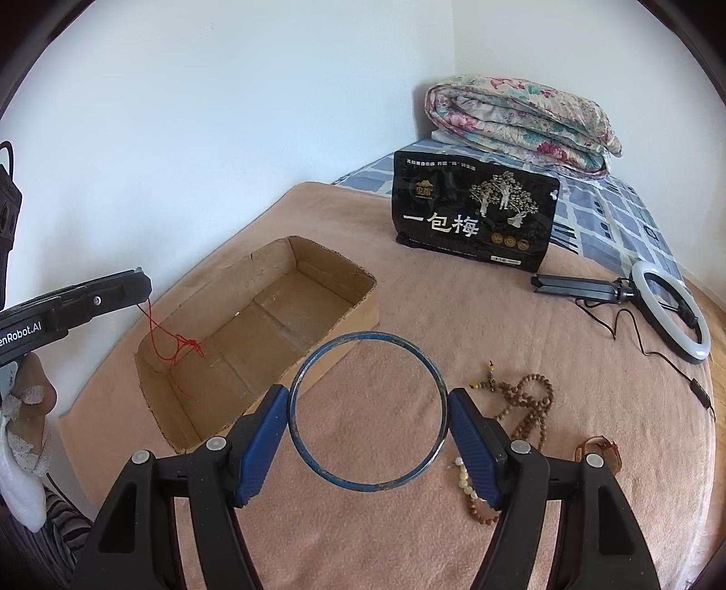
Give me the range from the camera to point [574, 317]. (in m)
The depth is 0.307 m.
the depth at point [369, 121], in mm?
Roughly 688 mm.
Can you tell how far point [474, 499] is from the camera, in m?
0.187 m, roughly.
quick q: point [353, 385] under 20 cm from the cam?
No.
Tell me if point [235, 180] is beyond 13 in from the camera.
Yes.
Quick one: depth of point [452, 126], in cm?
It's roughly 81.8 cm from the lens.
